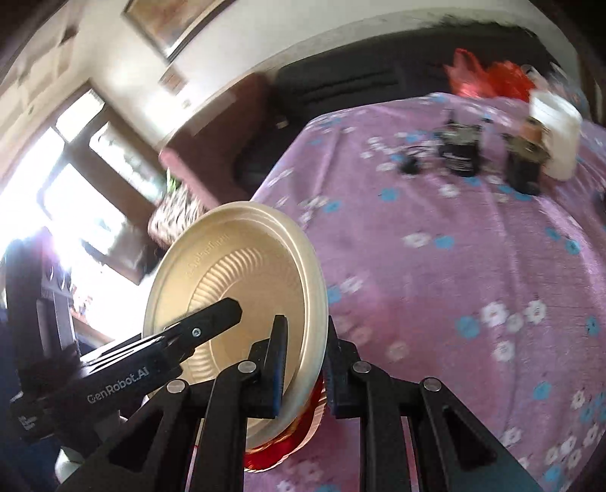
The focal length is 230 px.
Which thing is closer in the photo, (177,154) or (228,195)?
(177,154)

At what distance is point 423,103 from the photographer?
0.36m

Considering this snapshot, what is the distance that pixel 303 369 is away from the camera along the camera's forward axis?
0.261 ft

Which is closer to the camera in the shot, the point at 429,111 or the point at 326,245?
the point at 326,245

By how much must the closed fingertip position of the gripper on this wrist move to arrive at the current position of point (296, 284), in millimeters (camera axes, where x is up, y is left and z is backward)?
(24, 3, -4)

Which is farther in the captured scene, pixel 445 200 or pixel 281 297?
pixel 445 200

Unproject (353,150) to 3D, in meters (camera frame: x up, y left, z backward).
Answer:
(0.203, -0.099, -0.383)

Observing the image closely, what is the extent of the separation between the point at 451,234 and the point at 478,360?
0.443 feet

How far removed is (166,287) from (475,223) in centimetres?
31.0

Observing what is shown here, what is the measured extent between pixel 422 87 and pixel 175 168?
1.38 m

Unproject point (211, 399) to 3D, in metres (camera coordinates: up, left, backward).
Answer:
(-0.042, 0.026, -0.058)

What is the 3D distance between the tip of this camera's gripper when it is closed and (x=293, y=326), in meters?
0.005

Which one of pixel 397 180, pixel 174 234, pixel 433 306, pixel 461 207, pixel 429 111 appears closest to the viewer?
pixel 433 306

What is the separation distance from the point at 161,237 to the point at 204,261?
8.062 feet

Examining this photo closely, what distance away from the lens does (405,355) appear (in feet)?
0.59

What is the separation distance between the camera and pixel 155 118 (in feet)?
6.64

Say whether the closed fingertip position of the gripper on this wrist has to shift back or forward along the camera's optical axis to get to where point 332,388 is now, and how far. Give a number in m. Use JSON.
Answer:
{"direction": "back", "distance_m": 0.058}

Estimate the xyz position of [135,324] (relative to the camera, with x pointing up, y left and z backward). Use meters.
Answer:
(-0.687, 1.774, -1.999)

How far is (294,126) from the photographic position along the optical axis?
1.28m

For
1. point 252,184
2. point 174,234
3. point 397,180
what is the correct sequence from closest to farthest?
point 397,180 < point 252,184 < point 174,234

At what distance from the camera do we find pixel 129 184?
7.399ft

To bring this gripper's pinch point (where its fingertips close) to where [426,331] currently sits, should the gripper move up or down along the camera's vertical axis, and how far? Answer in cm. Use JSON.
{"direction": "down", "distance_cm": 2.7}

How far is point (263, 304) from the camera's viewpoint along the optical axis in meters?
0.15

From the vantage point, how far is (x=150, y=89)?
1616 mm

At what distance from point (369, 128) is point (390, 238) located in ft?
0.95

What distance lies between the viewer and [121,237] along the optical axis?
2.32m

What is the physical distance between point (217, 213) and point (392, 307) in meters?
0.18
